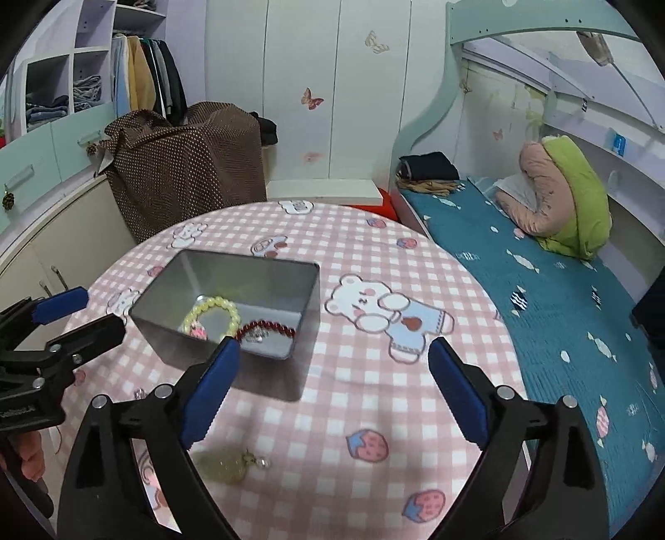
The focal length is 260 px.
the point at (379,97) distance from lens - 47.1 in
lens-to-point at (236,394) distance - 7.2 in
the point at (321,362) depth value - 8.4 in
